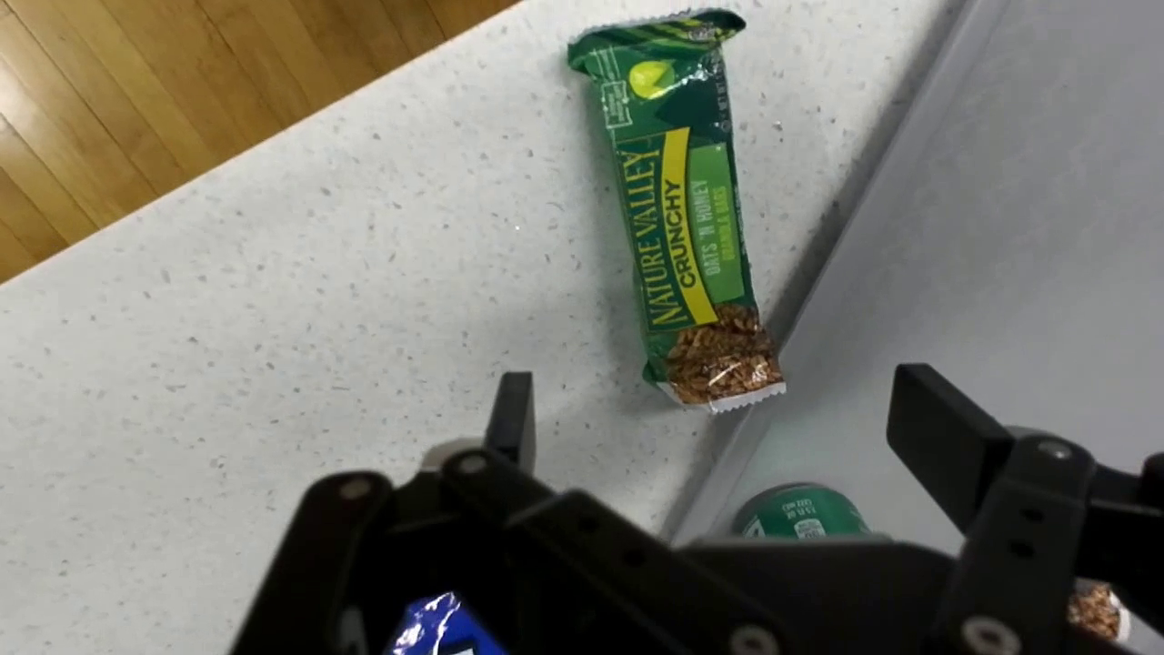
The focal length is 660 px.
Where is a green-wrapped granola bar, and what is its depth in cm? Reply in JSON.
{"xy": [652, 62], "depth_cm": 20.4}
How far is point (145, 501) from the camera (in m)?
0.27
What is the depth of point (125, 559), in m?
0.29
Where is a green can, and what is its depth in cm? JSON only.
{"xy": [802, 510], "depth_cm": 27.3}
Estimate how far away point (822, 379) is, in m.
0.27
